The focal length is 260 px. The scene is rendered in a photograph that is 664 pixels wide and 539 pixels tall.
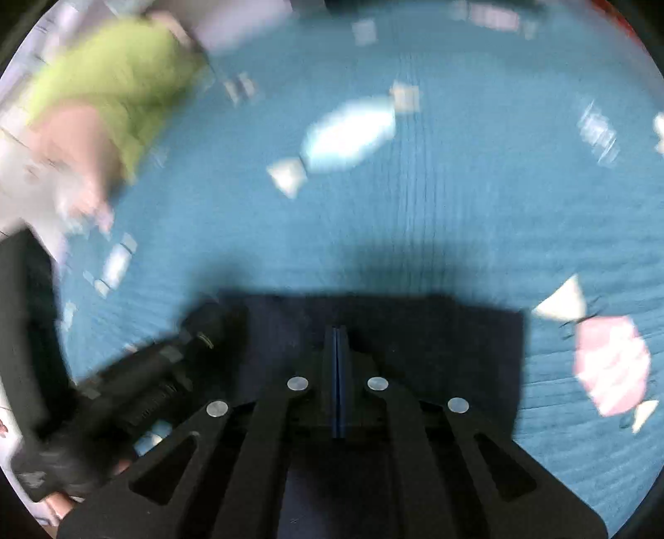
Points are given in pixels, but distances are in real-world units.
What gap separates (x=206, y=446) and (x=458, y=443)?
68mm

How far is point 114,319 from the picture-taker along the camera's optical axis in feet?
0.959

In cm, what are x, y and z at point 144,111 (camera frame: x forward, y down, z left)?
(41.9, -40.1, 47.5)

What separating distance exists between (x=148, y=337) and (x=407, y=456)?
307mm

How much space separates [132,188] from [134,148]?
0.520ft

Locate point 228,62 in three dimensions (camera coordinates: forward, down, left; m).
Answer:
(0.434, -0.509, 0.254)

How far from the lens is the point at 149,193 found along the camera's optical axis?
1.141 ft

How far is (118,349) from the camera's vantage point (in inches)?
10.51

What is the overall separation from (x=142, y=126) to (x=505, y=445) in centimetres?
78.5

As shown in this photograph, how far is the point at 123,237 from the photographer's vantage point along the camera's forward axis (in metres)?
0.349

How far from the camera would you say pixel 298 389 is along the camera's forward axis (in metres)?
0.078

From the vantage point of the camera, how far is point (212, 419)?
0.204ft

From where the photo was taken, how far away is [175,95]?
1.536 feet

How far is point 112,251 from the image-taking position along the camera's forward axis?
14.22 inches

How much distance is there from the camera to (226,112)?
322 millimetres

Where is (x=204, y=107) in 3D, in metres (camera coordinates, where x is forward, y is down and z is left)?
(0.376, -0.314, 0.247)
